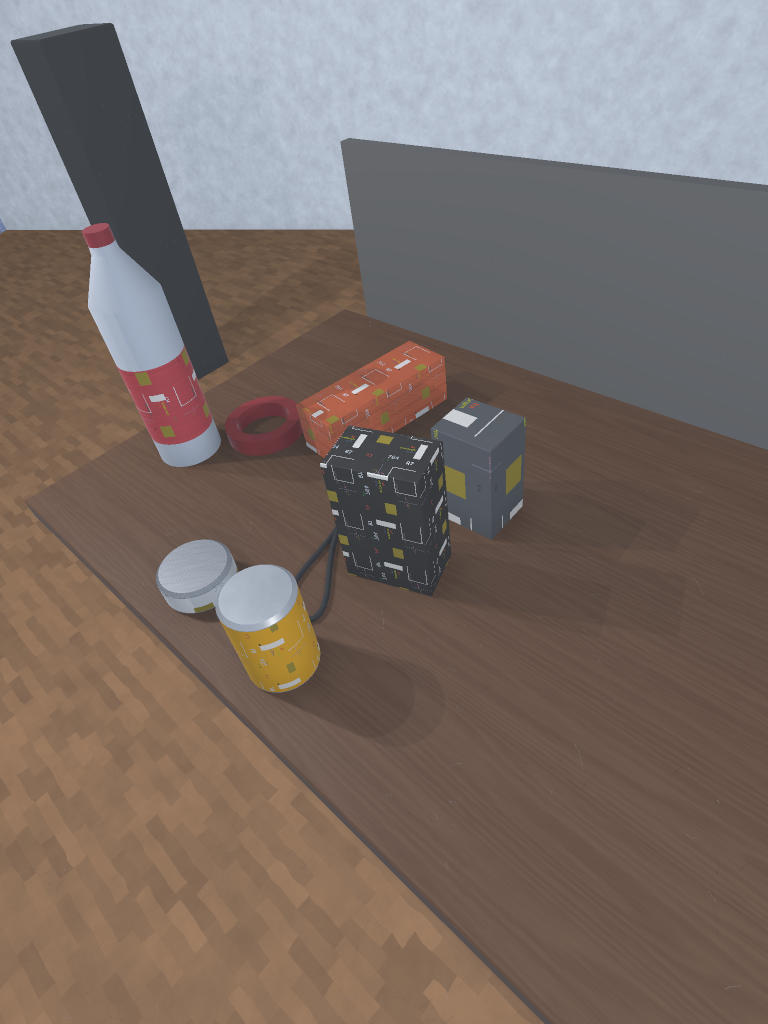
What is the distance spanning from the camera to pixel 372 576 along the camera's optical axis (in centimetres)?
67.3

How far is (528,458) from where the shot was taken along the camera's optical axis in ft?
2.595

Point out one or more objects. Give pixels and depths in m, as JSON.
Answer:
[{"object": "bottle", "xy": [149, 352], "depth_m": 0.749}]

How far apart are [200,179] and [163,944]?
3363 millimetres

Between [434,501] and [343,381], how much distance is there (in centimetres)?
31.9

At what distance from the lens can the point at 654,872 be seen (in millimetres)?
451

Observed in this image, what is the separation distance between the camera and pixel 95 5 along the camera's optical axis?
2809mm

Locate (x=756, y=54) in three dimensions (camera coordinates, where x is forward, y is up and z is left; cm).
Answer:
(220.9, 163.5, -133.1)

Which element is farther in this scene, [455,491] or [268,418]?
[268,418]

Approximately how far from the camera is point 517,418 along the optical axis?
0.642 meters

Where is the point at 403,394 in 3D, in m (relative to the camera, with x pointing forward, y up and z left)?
(0.839, 0.160, -0.026)

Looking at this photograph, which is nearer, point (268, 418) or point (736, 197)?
point (736, 197)

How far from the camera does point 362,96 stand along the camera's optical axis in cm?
271.4

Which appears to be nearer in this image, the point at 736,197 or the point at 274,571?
the point at 274,571

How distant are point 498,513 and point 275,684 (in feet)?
0.979

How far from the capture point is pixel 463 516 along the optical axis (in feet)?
2.321

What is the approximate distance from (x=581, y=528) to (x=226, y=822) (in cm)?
86.5

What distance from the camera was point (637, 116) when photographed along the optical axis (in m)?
2.446
